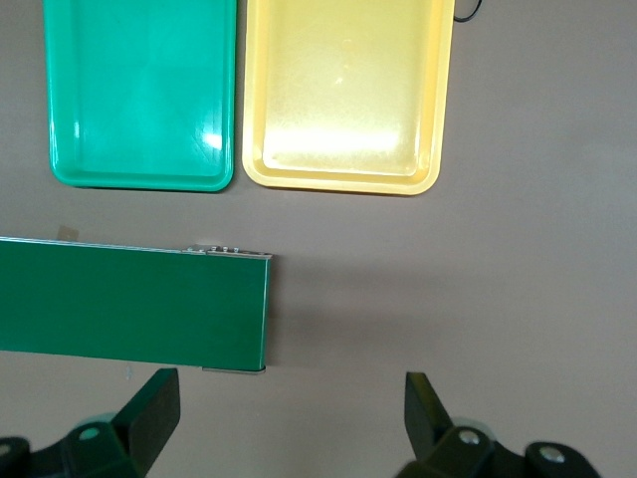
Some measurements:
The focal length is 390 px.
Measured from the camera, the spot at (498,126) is 52.8 centimetres away.
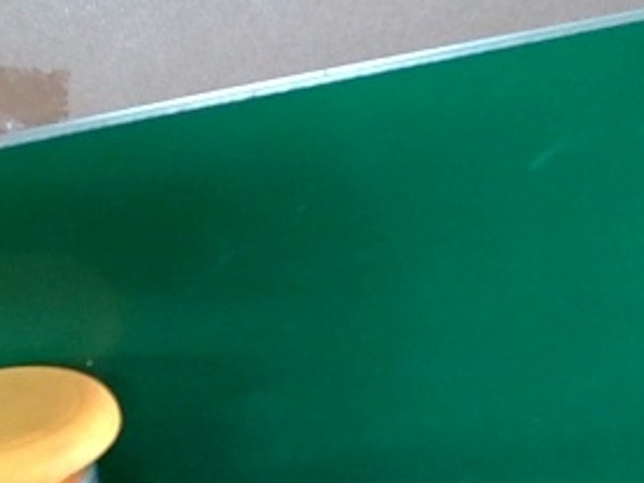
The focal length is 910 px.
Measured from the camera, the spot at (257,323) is 15.6 centimetres away.
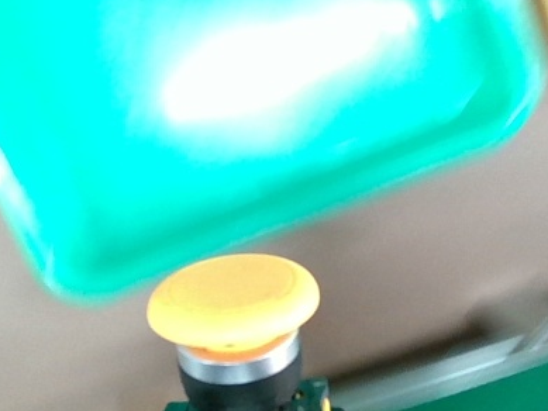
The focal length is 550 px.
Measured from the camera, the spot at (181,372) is 12.8 centimetres away.
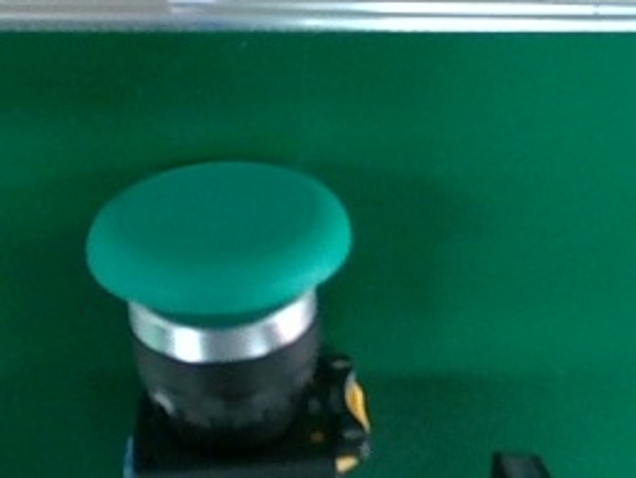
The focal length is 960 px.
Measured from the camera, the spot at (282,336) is 14.6 centimetres away.
